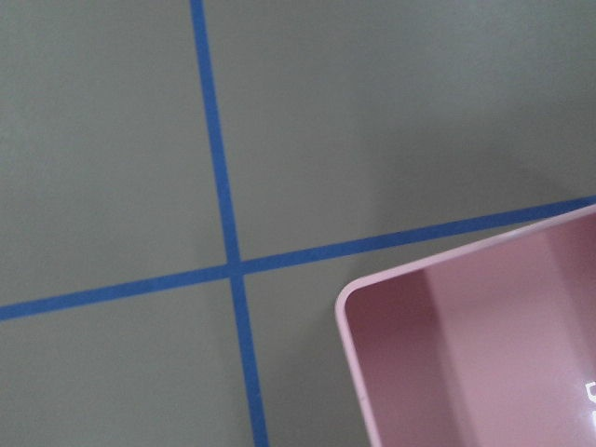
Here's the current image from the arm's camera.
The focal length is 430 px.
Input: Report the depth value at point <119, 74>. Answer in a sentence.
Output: It's about 326 millimeters away.
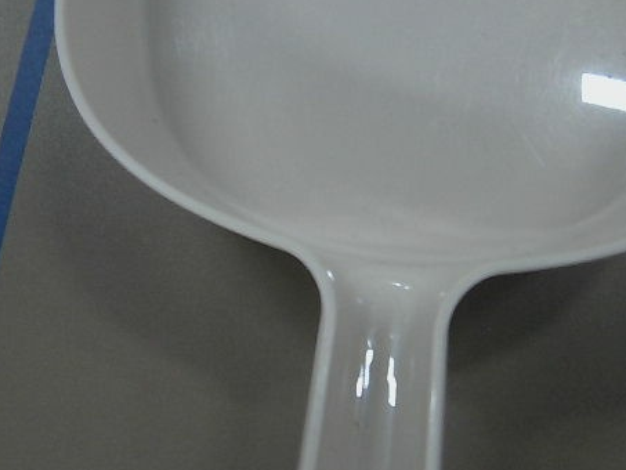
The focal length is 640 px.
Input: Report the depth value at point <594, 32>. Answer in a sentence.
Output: It's about 227 millimeters away.
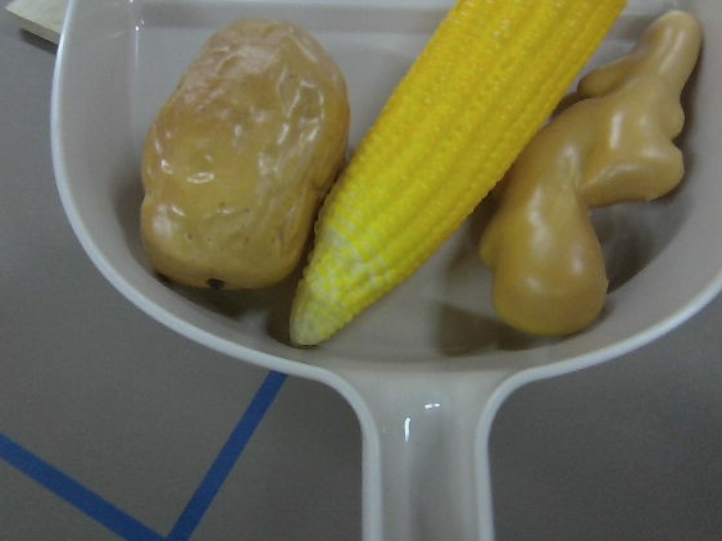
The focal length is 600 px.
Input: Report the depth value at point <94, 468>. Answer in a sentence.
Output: It's about 306 millimeters away.
